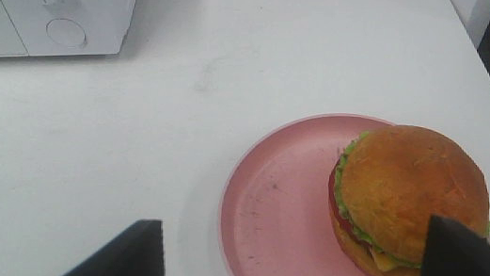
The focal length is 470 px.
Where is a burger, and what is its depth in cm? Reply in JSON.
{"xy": [401, 174], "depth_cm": 30.2}
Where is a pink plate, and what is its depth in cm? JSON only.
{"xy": [290, 268], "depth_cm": 36.8}
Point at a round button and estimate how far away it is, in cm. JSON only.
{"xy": [64, 31], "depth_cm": 47.7}
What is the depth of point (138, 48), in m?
0.54
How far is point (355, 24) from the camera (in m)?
0.58
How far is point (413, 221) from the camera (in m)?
0.29
